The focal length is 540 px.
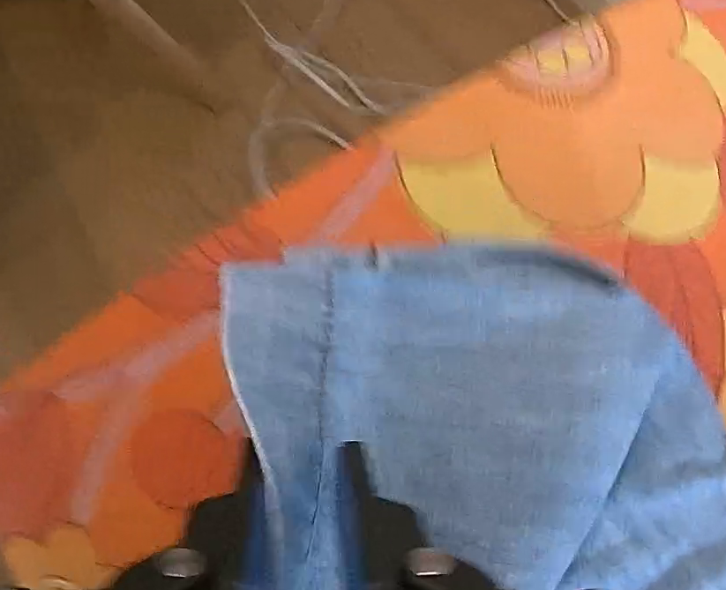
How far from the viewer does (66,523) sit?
0.497 ft

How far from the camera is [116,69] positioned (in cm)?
59.3

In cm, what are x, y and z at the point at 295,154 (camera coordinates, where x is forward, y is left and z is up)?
(55.8, 6.8, 14.7)

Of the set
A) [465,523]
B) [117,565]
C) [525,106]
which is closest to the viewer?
[465,523]

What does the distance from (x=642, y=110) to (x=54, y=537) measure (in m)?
0.254

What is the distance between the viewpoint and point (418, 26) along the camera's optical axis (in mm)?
581

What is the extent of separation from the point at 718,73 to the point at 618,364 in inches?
5.46

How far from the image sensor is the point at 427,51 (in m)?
0.575

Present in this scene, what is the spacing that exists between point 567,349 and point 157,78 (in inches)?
23.73

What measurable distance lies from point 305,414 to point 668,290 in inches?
4.69

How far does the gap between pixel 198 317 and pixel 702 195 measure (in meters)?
0.175

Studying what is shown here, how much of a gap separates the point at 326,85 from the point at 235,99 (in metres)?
0.103

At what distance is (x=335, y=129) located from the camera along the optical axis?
0.561 m

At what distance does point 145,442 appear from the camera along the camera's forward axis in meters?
0.155

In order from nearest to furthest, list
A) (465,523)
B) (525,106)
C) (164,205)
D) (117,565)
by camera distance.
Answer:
(465,523) < (117,565) < (525,106) < (164,205)

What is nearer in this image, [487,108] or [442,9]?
[487,108]

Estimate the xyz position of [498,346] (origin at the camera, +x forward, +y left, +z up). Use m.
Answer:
(0.138, -0.035, -0.013)

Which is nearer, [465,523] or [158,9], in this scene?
[465,523]

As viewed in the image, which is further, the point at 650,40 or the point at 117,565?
the point at 650,40

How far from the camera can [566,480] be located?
4.95 inches

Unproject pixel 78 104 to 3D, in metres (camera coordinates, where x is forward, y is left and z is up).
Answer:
(0.587, 0.346, 0.245)

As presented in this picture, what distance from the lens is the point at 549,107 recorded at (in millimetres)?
172

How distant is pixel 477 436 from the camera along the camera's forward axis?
0.130m
